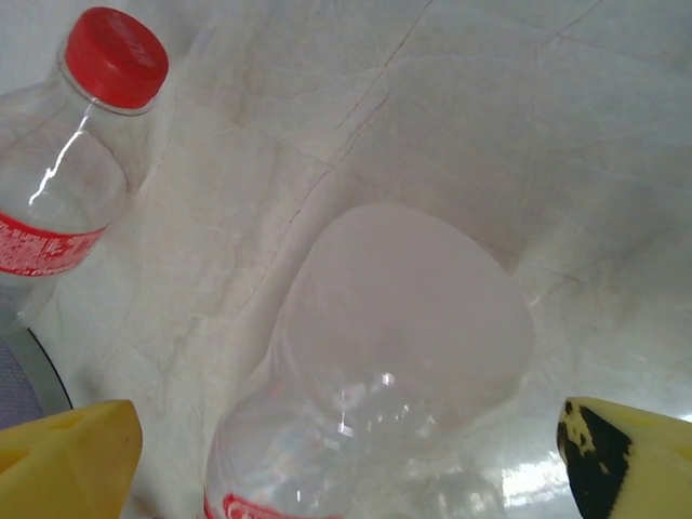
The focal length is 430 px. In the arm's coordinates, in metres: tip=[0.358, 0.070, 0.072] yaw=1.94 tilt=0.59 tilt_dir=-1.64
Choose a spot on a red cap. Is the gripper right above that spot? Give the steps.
Red cap: pixel (116, 58)
Where the gripper would land: (428, 340)
Gap right in the image ~ -0.093 m
Gap up in the image ~ 0.089 m
Image right, in the arm's axes = (cos(yaw), sin(yaw)) = (cos(1.94), sin(1.94)) = (-0.361, 0.933)
Image up, in the arm's axes = (-sin(yaw), cos(yaw)) = (-0.933, -0.361)
Move = gap right * image right + gap up * image up = -0.093 * (-0.361, 0.933) + 0.089 * (-0.933, -0.361) = (-0.049, -0.119) m
New position = tip + move = (0.358, 0.070) + (-0.049, -0.119) = (0.309, -0.049) m
Distance to move = sqrt((-0.049)**2 + (-0.119)**2) = 0.129 m
Lined up (within 0.02 m)? 0.129 >= 0.02, so no
